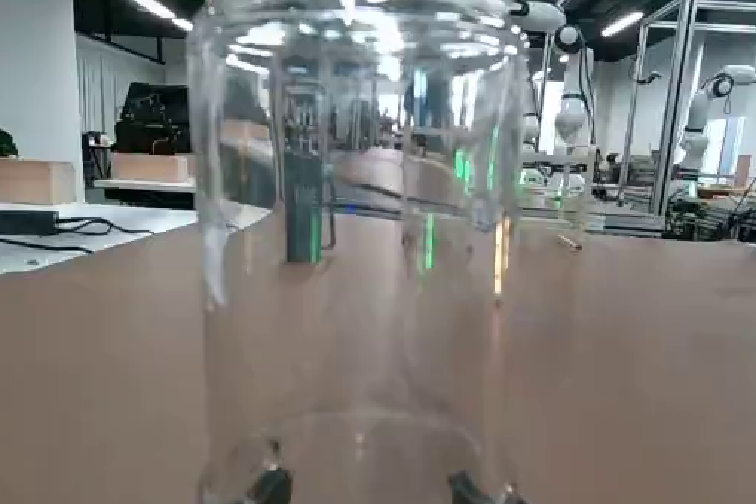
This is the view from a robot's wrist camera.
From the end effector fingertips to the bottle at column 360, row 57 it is 11.1 centimetres.
